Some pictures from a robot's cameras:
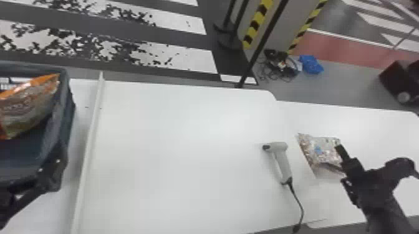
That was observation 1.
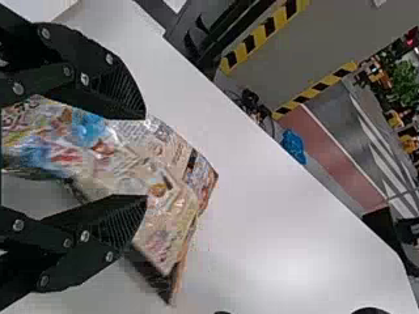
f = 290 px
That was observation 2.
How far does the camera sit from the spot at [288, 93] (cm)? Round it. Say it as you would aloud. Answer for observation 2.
two hundred thirty-one centimetres
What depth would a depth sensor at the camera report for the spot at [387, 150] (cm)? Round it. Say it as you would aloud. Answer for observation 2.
six hundred forty-eight centimetres
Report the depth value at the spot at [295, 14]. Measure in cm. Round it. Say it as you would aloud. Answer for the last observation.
one hundred eighty-nine centimetres
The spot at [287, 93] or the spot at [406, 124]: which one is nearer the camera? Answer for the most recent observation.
the spot at [287, 93]
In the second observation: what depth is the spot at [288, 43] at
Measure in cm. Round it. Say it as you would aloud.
two hundred five centimetres
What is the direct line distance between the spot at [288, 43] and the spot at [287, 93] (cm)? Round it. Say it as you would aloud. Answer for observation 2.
forty-one centimetres
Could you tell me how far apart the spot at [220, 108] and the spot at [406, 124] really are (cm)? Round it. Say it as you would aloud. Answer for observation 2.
one thousand seventy-one centimetres
